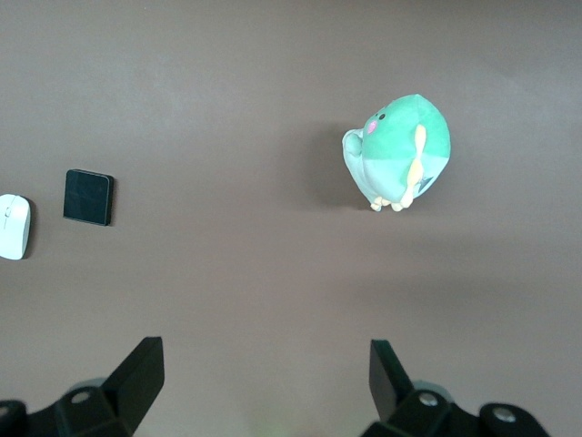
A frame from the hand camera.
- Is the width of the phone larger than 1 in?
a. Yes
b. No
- a
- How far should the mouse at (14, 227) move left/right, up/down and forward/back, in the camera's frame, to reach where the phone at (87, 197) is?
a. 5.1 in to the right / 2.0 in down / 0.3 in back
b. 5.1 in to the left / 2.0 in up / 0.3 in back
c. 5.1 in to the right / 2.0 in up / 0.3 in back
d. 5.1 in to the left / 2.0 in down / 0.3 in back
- c
